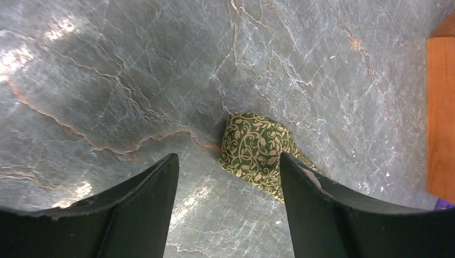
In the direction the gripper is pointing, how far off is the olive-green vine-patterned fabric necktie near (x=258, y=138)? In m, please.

0.015 metres.

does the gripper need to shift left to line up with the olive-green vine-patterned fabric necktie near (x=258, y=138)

No.

